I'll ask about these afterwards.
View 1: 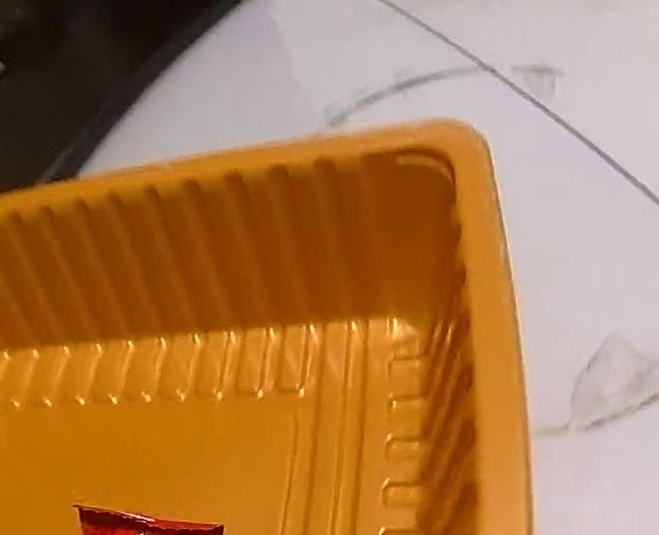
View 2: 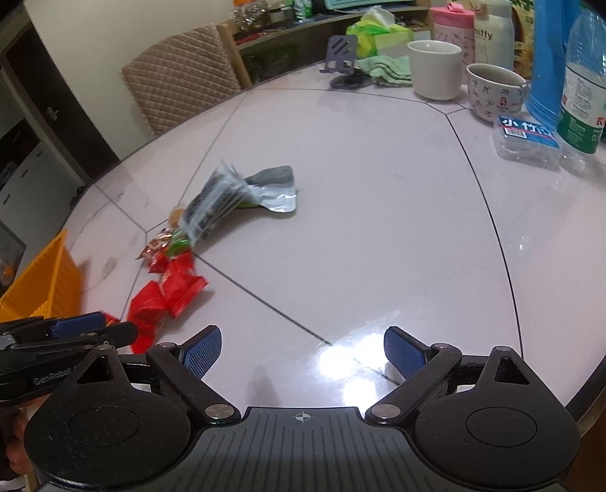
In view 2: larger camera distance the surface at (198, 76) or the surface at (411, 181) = The surface at (198, 76)
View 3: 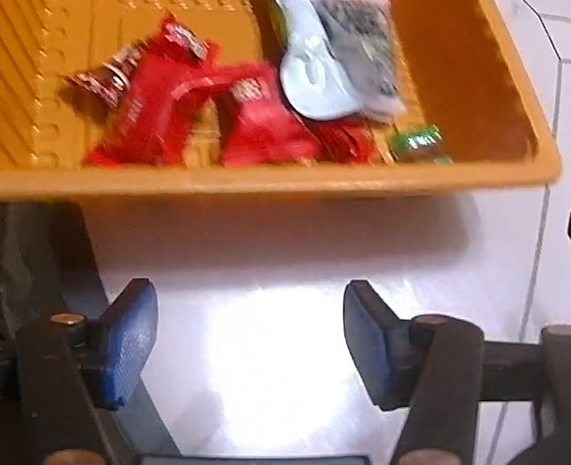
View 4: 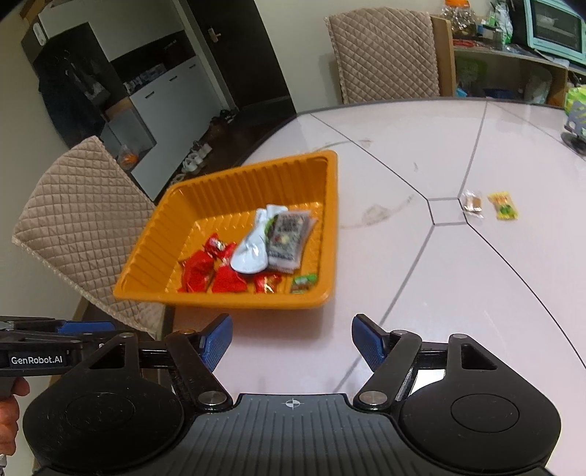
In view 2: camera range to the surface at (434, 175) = 26.3cm
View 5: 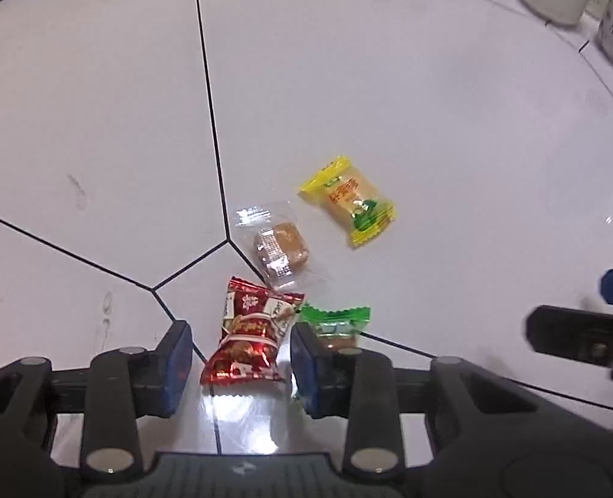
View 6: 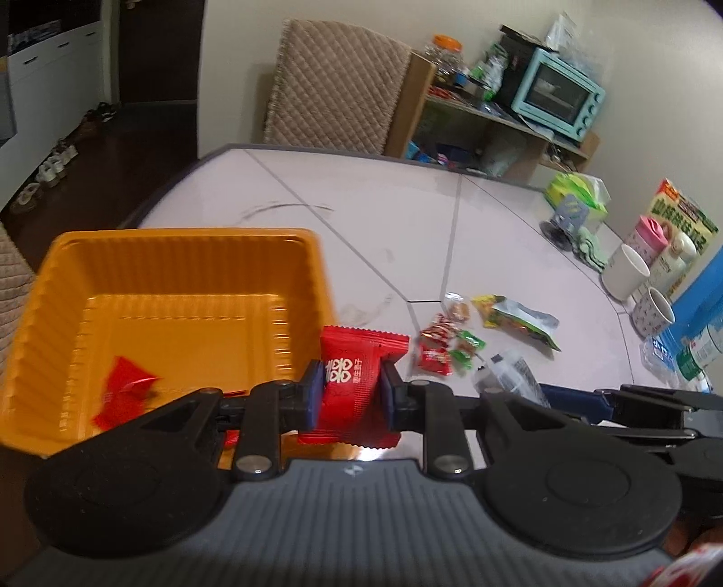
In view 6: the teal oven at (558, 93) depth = 102.2cm
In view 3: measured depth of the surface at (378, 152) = 32.3cm
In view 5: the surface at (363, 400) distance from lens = 8.3cm
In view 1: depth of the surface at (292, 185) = 25.6cm
